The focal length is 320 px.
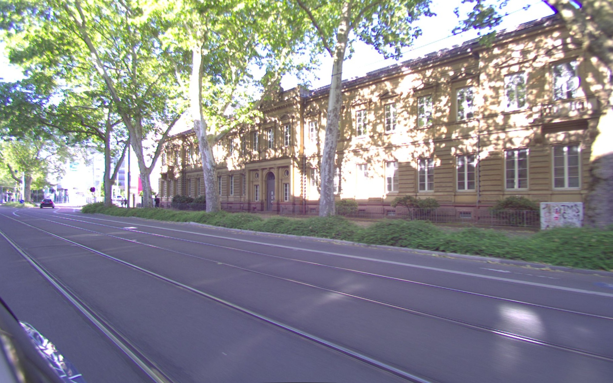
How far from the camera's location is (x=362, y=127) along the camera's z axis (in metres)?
25.0

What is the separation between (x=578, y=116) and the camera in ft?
49.4

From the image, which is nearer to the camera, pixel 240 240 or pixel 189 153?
pixel 240 240

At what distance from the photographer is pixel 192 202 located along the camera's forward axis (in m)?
36.0

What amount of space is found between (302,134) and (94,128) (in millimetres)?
26806

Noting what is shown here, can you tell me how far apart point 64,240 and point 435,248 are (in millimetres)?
12909

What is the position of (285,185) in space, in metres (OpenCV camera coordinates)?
(-1.51, -0.49, 30.58)

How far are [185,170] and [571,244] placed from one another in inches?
1700

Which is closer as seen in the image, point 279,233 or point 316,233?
point 316,233

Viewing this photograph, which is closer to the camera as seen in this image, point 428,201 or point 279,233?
point 279,233

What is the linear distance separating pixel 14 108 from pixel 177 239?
28.9 meters

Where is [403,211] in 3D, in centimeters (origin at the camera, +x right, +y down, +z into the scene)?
(705, 141, 2218)

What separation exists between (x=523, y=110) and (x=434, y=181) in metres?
8.40

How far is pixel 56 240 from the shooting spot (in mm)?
11550

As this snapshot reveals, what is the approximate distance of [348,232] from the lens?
11.8 meters

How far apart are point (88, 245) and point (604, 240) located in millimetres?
13918

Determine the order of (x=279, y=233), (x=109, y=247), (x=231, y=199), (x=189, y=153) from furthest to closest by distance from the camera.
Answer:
(x=189, y=153), (x=231, y=199), (x=279, y=233), (x=109, y=247)

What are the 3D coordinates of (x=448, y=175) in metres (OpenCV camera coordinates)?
(9.36, -0.96, 20.27)

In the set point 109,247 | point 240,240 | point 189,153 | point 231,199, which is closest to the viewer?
point 109,247

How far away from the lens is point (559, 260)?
24.0 ft

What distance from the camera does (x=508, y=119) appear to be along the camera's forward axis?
17824 mm

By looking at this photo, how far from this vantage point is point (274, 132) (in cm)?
3077

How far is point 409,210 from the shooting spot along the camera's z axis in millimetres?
21904
